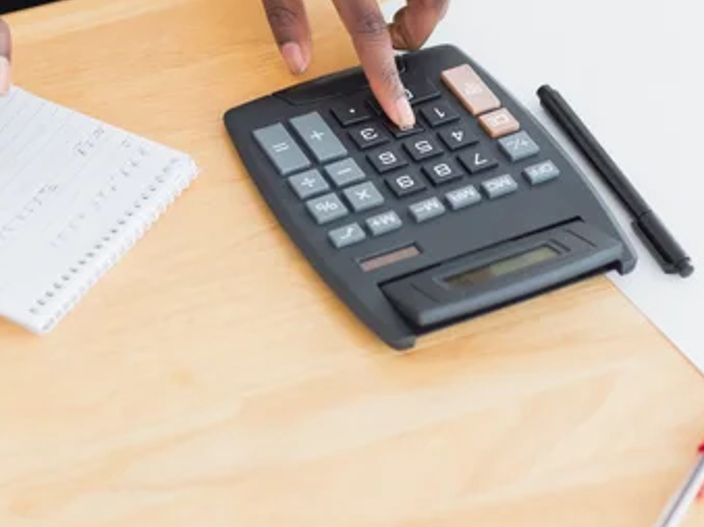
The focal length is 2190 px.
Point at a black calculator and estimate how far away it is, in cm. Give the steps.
Position in the image: (424, 196)
Edge pixels: (229, 129), (632, 262)
Size in the image = √((632 - 229)² + (262 - 129)²) = 424 px
True size ≈ 17.6 cm
Depth = focal length × true size / size in the image = 2190 × 17.6 / 424 = 90.9 cm
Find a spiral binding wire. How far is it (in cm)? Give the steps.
Position in the image: (113, 243)
Edge pixels: (38, 328), (194, 162)
Size in the image = √((194 - 38)² + (328 - 162)²) = 228 px
True size ≈ 9.3 cm
Depth = focal length × true size / size in the image = 2190 × 9.3 / 228 = 89.3 cm
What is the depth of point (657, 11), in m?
1.00
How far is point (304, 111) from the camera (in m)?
0.95
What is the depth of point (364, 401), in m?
0.85
